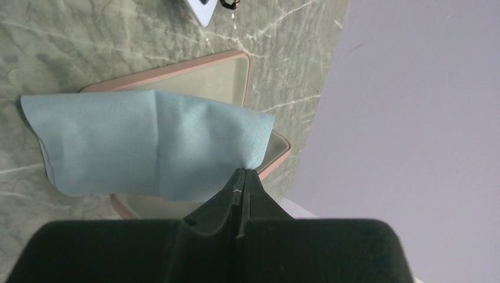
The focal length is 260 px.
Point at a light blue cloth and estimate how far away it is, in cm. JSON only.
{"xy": [153, 142], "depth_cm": 15.8}
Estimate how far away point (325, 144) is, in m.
0.644
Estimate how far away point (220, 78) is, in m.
0.243
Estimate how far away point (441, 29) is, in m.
0.416
